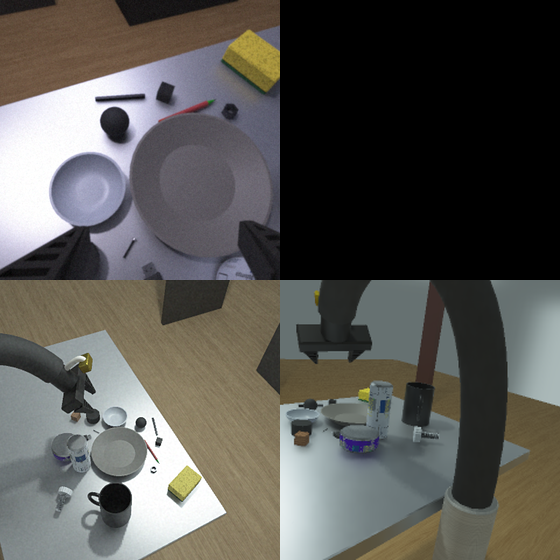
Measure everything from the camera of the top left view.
what's the in-plane offset to the nut from the tool tip's line right: 11.1 cm / up: 2.4 cm
How far are the tips of the gripper jaws from the ball? 19.0 cm
How much up or down, in end-effector terms, separates the jaws' aim from the pen? up: 2.5 cm
What distance separates the bolt from the camera? 25.5 cm
How far do the fingertips need to slide left or right to match up with the block at (165,92)? right: 1.6 cm
would 14 cm of forward travel leave the gripper short of the pen yes
The bowl at (86,188): nearer than 40 cm to the end effector's fingertips? yes
